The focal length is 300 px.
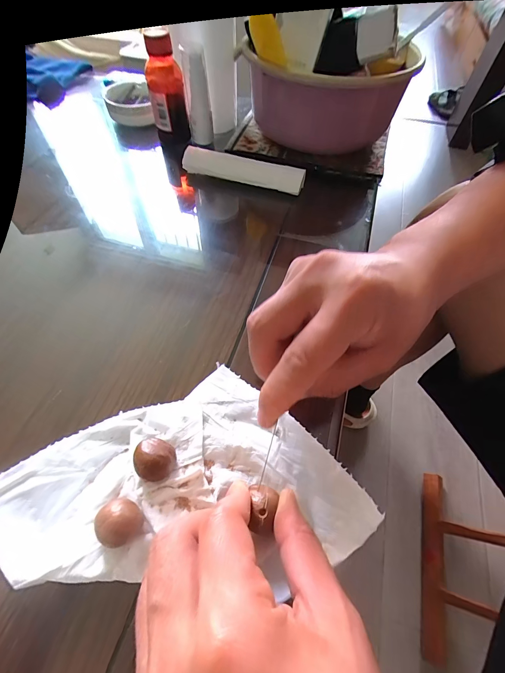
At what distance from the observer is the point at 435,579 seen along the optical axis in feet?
1.797

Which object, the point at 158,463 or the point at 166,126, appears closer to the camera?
the point at 158,463

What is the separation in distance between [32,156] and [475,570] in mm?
2497

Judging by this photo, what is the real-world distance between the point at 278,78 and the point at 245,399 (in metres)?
0.343

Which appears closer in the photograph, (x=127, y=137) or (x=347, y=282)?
(x=347, y=282)

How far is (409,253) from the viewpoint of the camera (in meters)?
0.194

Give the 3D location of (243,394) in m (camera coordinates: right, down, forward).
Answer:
(-0.006, 0.042, 0.218)

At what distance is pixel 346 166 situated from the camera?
38.0 cm

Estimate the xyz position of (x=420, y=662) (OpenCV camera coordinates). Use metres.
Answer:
(0.282, 0.547, 0.502)

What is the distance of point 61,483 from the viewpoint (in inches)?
7.26

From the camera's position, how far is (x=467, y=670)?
487 mm

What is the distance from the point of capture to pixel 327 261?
16.3cm

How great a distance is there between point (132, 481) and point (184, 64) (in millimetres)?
435

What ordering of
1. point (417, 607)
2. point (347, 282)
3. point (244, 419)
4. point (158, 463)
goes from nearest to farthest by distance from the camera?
point (347, 282) < point (158, 463) < point (244, 419) < point (417, 607)

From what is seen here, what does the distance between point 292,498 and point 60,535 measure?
132 mm

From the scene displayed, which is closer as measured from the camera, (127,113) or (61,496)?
(61,496)

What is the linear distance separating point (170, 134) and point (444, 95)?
8.465 ft

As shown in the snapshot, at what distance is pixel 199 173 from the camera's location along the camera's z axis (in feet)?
1.207

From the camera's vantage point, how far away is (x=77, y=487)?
0.603 feet

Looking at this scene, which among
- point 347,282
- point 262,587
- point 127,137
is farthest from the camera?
point 127,137

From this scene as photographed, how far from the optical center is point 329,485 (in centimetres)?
18.4

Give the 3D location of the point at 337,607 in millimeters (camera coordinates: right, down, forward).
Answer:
(34, 109, 120)

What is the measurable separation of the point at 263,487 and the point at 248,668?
0.286 ft
